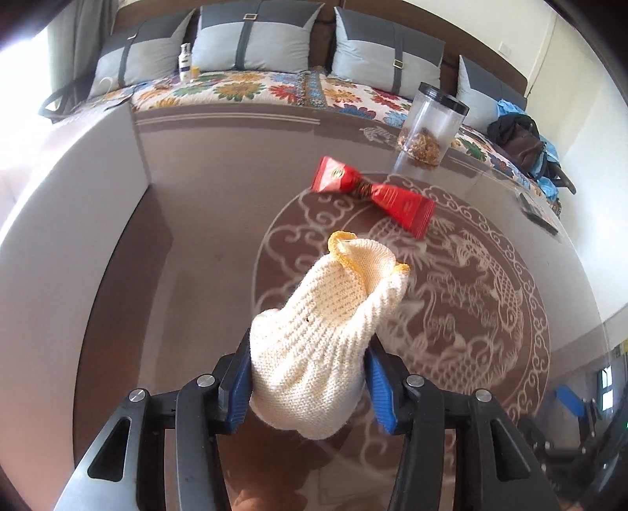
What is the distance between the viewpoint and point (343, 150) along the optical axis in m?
0.29

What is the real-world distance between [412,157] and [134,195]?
37.7 cm

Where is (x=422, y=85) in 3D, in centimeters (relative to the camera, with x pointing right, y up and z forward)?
(17.0, 27.7, 25.0)

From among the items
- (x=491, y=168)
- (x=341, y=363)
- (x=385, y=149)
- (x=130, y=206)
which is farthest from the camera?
(x=491, y=168)

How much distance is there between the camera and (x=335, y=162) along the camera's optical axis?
225 millimetres

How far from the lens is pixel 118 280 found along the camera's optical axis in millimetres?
148

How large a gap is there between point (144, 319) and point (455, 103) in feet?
1.44

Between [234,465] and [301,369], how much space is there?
8.3 cm

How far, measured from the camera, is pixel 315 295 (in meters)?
0.11

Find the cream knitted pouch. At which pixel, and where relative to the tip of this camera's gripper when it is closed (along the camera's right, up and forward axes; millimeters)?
[326,334], offset (8, 8, -31)

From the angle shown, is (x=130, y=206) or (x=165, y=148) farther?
(x=165, y=148)

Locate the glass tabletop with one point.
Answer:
(204, 236)

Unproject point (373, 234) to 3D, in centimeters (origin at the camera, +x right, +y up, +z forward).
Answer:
(6.0, 3.4, 21.4)

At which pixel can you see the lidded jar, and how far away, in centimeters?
(430, 126), 28.4 centimeters

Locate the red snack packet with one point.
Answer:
[377,195]

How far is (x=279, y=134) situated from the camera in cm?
29.0

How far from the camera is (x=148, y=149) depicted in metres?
0.24

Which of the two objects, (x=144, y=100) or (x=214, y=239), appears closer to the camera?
(x=214, y=239)

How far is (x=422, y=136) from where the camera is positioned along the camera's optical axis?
0.30m

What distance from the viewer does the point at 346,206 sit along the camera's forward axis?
0.23 meters

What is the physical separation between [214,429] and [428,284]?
7.63 inches
